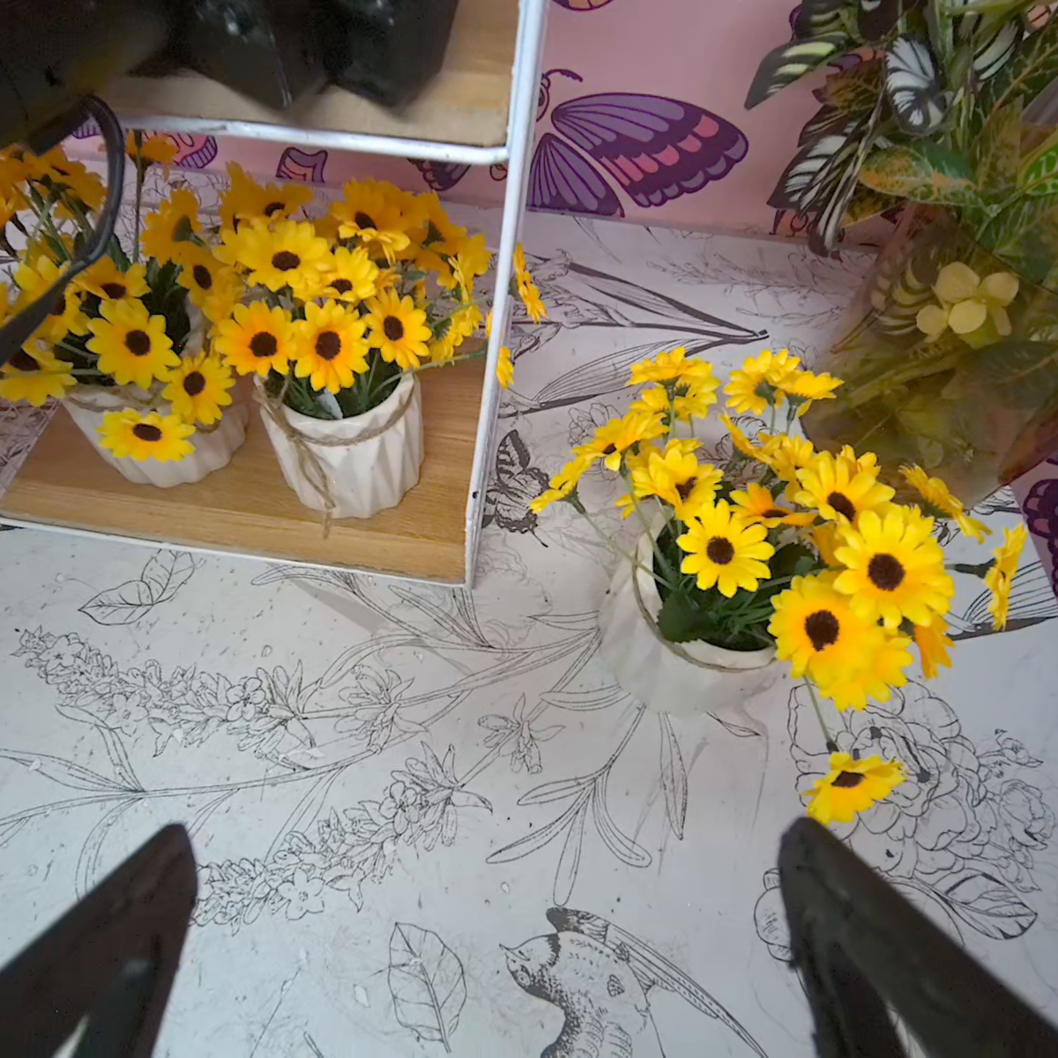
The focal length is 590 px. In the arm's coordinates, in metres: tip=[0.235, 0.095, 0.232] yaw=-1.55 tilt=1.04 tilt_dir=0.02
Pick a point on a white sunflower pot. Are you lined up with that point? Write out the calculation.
White sunflower pot: pixel (370, 468)
Spot straight below the gripper: (484, 908)
Offset right in the picture ≈ -0.065 m
Offset up in the picture ≈ 0.191 m
Picture right, in the arm's axes = (cos(yaw), sin(yaw)) = (cos(-1.55), sin(-1.55)) = (0.021, -1.000)
Picture up, in the arm's axes = (-sin(yaw), cos(yaw)) = (1.000, 0.021)
Move = offset right × picture right + offset up × picture up = -0.065 × (0.021, -1.000) + 0.191 × (1.000, 0.021) = (0.190, 0.069) m
Goal = tip + move = (0.235, 0.095) + (0.190, 0.069) = (0.425, 0.164) m
Distance to move = √(0.190² + 0.069²) = 0.202 m
Lined up (within 0.02 m)? 0.202 ≥ 0.02, so no
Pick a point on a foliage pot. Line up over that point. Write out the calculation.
Foliage pot: pixel (970, 402)
Spot straight below the gripper: (484, 908)
Offset right in the picture ≈ 0.274 m
Offset up in the picture ≈ 0.229 m
Picture right, in the arm's axes = (cos(yaw), sin(yaw)) = (cos(-1.55), sin(-1.55)) = (0.021, -1.000)
Picture up, in the arm's axes = (-sin(yaw), cos(yaw)) = (1.000, 0.021)
Move = offset right × picture right + offset up × picture up = 0.274 × (0.021, -1.000) + 0.229 × (1.000, 0.021) = (0.235, -0.269) m
Goal = tip + move = (0.235, 0.095) + (0.235, -0.269) = (0.470, -0.174) m
Distance to move = √(0.235² + (-0.269)²) = 0.357 m
Lined up to begin with (within 0.02 m)? 0.357 ≥ 0.02, so no
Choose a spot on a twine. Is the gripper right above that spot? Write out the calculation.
Twine: pixel (300, 438)
Spot straight below the gripper: (484, 908)
Offset right in the picture ≈ -0.096 m
Offset up in the picture ≈ 0.187 m
Picture right, in the arm's axes = (cos(yaw), sin(yaw)) = (cos(-1.55), sin(-1.55)) = (0.021, -1.000)
Picture up, in the arm's axes = (-sin(yaw), cos(yaw)) = (1.000, 0.021)
Move = offset right × picture right + offset up × picture up = -0.096 × (0.021, -1.000) + 0.187 × (1.000, 0.021) = (0.185, 0.100) m
Goal = tip + move = (0.235, 0.095) + (0.185, 0.100) = (0.420, 0.195) m
Distance to move = √(0.185² + 0.100²) = 0.210 m
Lined up (within 0.02 m)? 0.210 ≥ 0.02, so no
